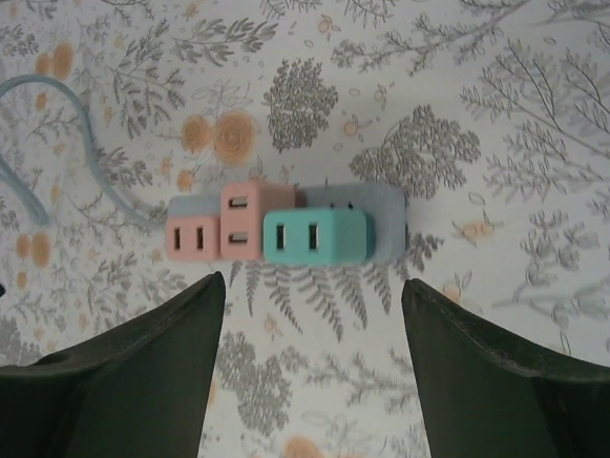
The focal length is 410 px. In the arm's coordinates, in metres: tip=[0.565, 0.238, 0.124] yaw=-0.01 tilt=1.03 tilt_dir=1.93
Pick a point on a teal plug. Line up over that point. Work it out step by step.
Teal plug: at (310, 236)
Going straight down, the gripper lands at: (410, 275)
Offset right in the picture ≈ -0.021 m
Offset up in the picture ≈ 0.020 m
Picture right, in the arm's axes = (cos(yaw), sin(yaw)) = (cos(-0.01), sin(-0.01)) = (1.000, -0.010)
Picture up, in the arm's axes = (-sin(yaw), cos(yaw)) = (0.010, 1.000)
Move = offset right × picture right + offset up × picture up = -0.021 × (1.000, -0.010) + 0.020 × (0.010, 1.000) = (-0.021, 0.020) m
Target = tip + move = (0.565, 0.238) + (-0.021, 0.020) = (0.544, 0.258) m
Distance to move = √((-0.021)² + 0.020²) = 0.029 m
Lined up before the move (within 0.02 m)? 0.029 ≥ 0.02, so no
